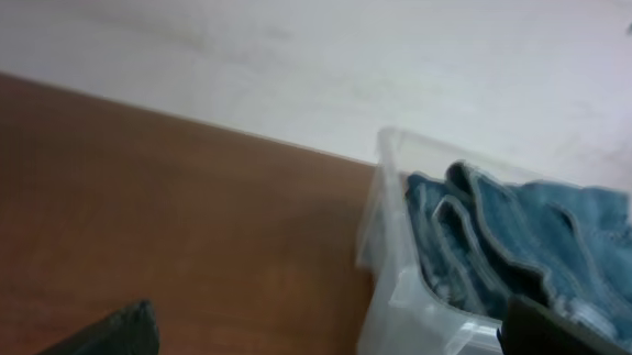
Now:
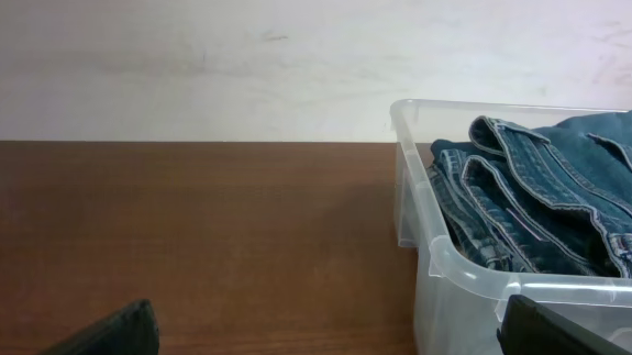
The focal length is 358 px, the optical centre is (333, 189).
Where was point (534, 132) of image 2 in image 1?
[505, 187]
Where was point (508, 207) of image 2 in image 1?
[469, 252]
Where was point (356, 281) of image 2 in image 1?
[310, 292]
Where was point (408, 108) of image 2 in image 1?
[395, 136]
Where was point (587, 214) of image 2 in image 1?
[538, 276]
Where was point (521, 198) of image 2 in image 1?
[482, 247]
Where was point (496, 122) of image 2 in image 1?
[474, 169]
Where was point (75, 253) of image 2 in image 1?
[19, 203]
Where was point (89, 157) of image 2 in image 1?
[55, 105]
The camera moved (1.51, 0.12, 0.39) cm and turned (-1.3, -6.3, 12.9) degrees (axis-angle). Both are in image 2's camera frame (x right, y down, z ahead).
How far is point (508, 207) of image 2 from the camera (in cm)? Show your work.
Match in image 1: (469, 252)
Lens distortion: small
Corrected for the turn = (469, 252) rotated by (1.3, 6.3, -12.9) degrees = (526, 209)
Disparity in x = 526 − 508 = 18 px
Pixels from centre = 526 − 333 = 193 px
Depth = (focal length × move right − pixels from centre × move ahead) ÷ disparity = (358 × 1.51 − 193 × 0.39) ÷ 18 = (540.58 − 75.27) ÷ 18 = 465.31 ÷ 18 = 25.9 cm
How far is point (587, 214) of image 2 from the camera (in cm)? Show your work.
Match in image 1: (538, 276)
Lens distortion: small
Corrected for the turn = (538, 276) rotated by (1.3, 6.3, -12.9) degrees = (608, 218)
Disparity in x = 608 − 587 = 21 px
Pixels from centre = 608 − 333 = 275 px
Depth = (focal length × move right − pixels from centre × move ahead) ÷ disparity = (358 × 1.51 − 275 × 0.39) ÷ 21 = (540.58 − 107.25) ÷ 21 = 433.33 ÷ 21 = 20.6 cm
